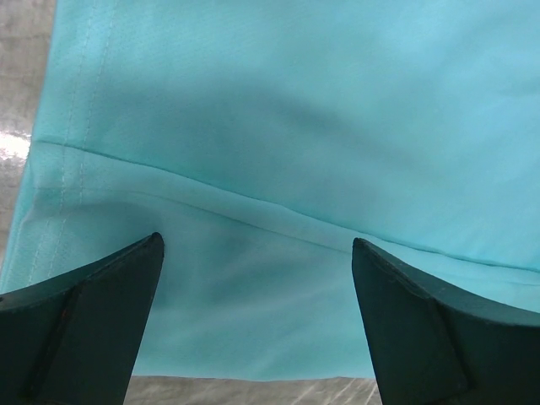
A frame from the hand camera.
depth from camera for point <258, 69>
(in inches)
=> 5.5 in.
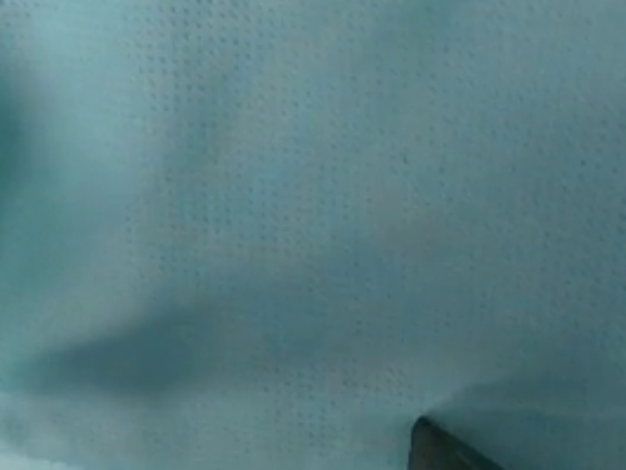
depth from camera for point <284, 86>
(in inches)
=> 5.2 in.
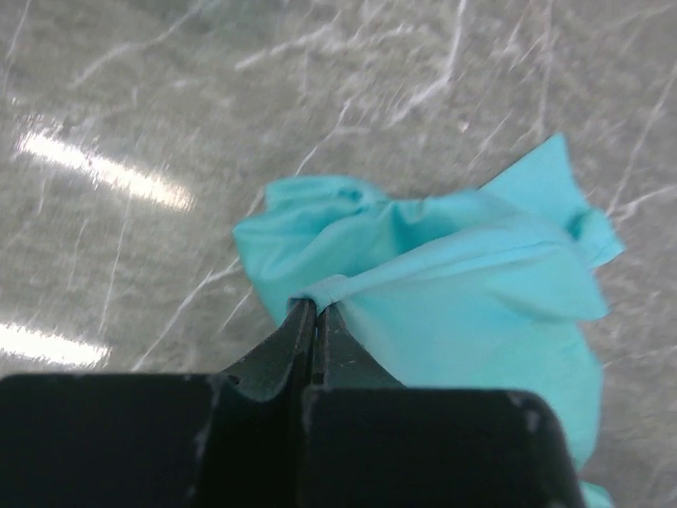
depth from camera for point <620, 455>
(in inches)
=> 17.3 in.
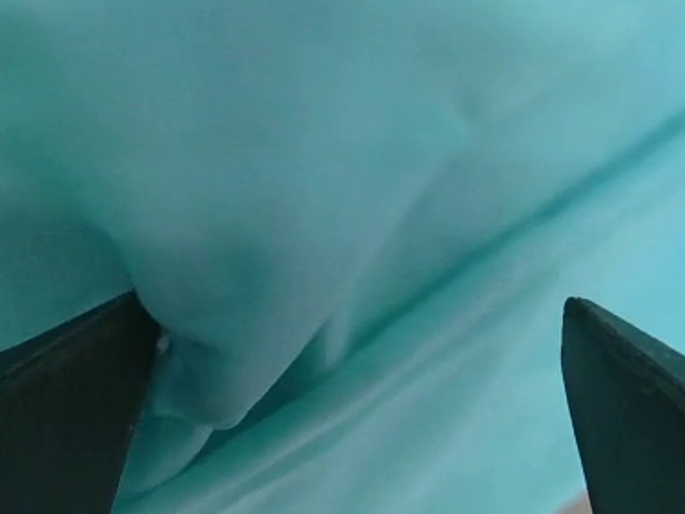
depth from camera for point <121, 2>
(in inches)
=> 4.9 in.
